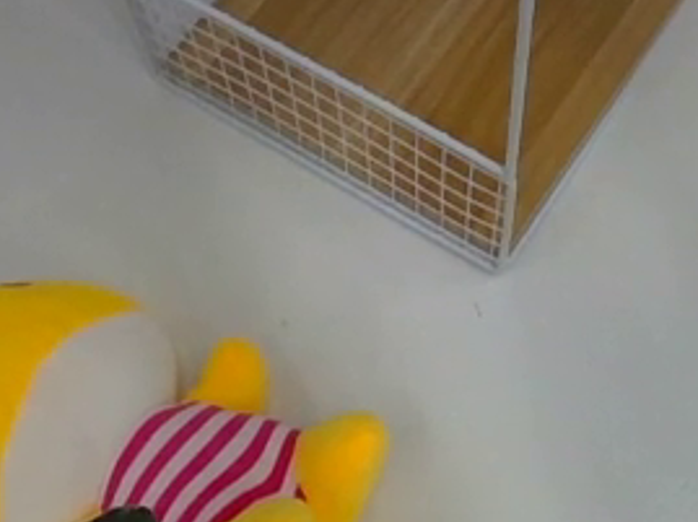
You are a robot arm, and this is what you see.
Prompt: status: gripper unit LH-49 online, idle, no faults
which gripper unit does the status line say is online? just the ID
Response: LH-49

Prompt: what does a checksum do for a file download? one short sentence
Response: It lets you check that the file arrived without being corrupted or changed.

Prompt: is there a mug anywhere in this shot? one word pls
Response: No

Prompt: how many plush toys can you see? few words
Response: Just one

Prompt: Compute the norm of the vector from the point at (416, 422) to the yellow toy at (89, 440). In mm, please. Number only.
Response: 138

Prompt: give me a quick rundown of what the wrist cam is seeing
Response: A yellow plush toy in a pink and white striped top lies at the lower left on a pale, plain surface. At the top there's a white wire-mesh basket or frame with a wood-look base. The space between them is mostly empty.

